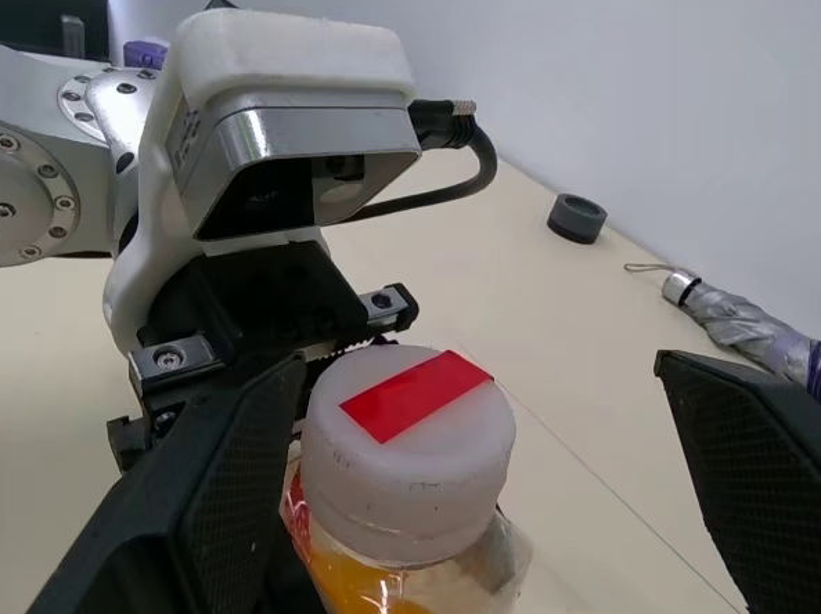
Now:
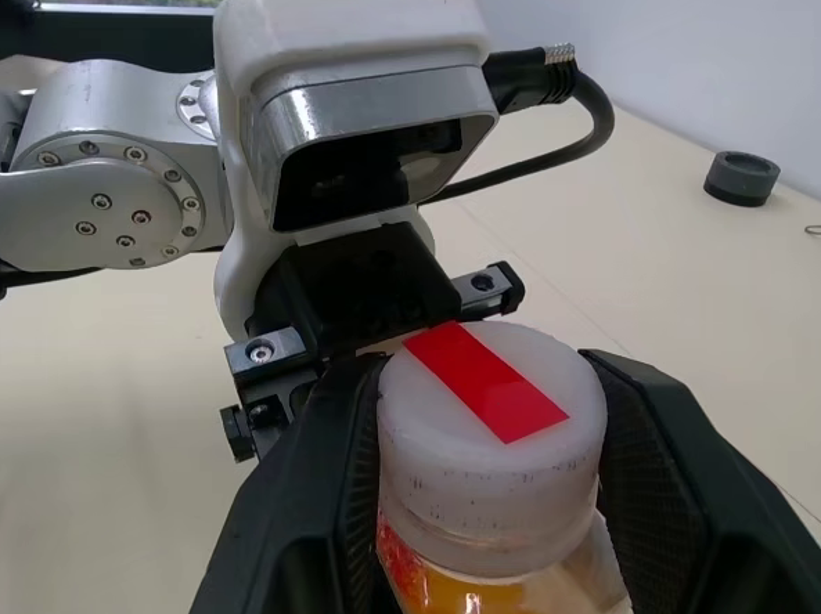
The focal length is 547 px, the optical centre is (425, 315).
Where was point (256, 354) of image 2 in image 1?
[164, 361]
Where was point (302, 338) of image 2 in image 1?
[212, 345]
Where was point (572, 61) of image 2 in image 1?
[472, 115]
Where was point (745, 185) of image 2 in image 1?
[580, 225]
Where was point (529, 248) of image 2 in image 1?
[395, 266]
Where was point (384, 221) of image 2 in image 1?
[290, 239]
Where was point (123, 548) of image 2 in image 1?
out of view
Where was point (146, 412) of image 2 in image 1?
out of view
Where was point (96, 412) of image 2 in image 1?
out of view
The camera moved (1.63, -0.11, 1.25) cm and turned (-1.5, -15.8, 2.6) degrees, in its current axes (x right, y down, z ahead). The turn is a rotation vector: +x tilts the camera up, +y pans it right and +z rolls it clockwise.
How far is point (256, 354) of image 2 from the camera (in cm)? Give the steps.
Match in image 1: (164, 361)
Lens distortion: small
Corrected for the turn = (164, 361) rotated by (1.5, 15.8, -2.6) degrees = (333, 351)
Parallax in x = 333 - 256 = 77 px
Pixels from centre = 333 - 425 = -92 px
Depth = (focal length · move right - pixels from centre · move ahead) / parallax = (547 · 1.63 - (-92) · 1.25) / 77 = (891.61 - (-115)) / 77 = 1006.61 / 77 = 13.1 cm
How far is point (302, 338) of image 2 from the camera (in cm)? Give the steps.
Match in image 1: (212, 345)
Lens distortion: small
Corrected for the turn = (212, 345) rotated by (1.5, 15.8, -2.6) degrees = (374, 335)
Parallax in x = 374 - 302 = 72 px
Pixels from centre = 374 - 425 = -51 px
Depth = (focal length · move right - pixels from centre · move ahead) / parallax = (547 · 1.63 - (-51) · 1.25) / 72 = (891.61 - (-63.75)) / 72 = 955.36 / 72 = 13.3 cm
